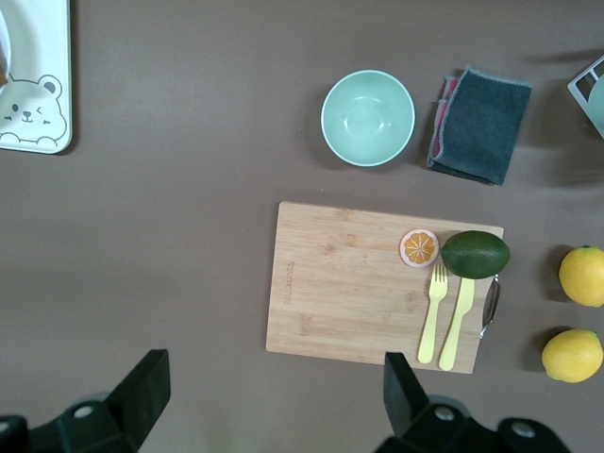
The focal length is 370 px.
Depth to the orange slice, please. I need it in m. No need to be exact. 0.53 m.
Does the orange slice measure wider than 0.02 m across? (yes/no) Yes.
Looking at the picture, what's the actual width of the green bowl located at (368, 115) in m? No need to be exact. 0.12 m.
